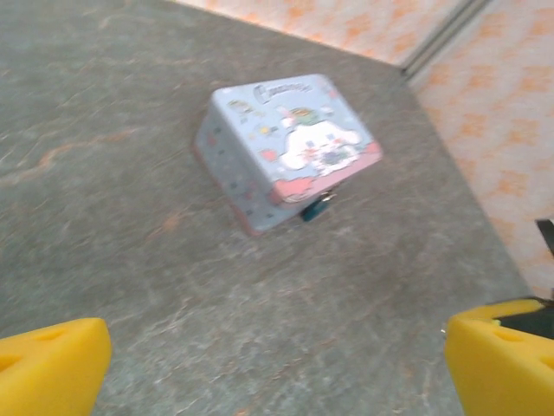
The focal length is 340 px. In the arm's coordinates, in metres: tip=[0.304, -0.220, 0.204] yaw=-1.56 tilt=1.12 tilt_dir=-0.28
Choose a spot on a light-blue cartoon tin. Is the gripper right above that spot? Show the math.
Light-blue cartoon tin: pixel (229, 165)
Spot straight below the gripper: (141, 395)
Gap right in the image ≈ 0.034 m
Gap up in the image ≈ 0.191 m
Image right, in the arm's axes = (cos(yaw), sin(yaw)) = (cos(-1.56), sin(-1.56)) = (0.011, -1.000)
Image up, in the arm's axes = (-sin(yaw), cos(yaw)) = (1.000, 0.011)
Move = gap right * image right + gap up * image up = 0.034 * (0.011, -1.000) + 0.191 * (1.000, 0.011) = (0.191, -0.032) m
New position = tip + move = (0.304, -0.220) + (0.191, -0.032) = (0.495, -0.252) m
Length of the move = sqrt(0.191^2 + (-0.032)^2) = 0.194 m
Lined up (within 0.02 m)? 0.194 >= 0.02, so no
